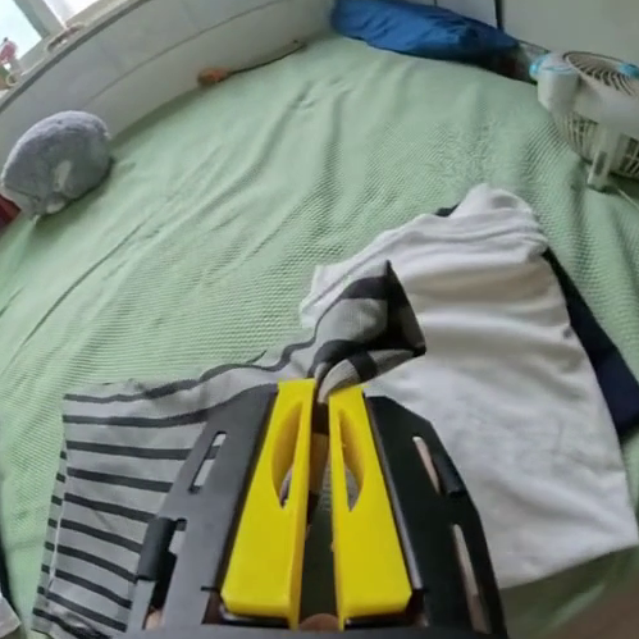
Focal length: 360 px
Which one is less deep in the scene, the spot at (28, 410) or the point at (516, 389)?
point at (516, 389)
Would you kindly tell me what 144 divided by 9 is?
144 divided by 9 is 16.
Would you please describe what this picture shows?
A gripper with yellow jaws is holding a grey and black striped piece of fabric over a bed with a green cover, with a folded white garment, a fan, a grey plush item and a blue item also in view.
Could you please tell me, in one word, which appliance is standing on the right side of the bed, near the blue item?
Fan
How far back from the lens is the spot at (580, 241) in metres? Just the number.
0.385
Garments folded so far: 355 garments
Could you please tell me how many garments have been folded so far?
So far, 355 garments have been folded.
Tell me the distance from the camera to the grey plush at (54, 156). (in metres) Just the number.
0.915
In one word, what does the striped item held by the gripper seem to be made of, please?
Fabric
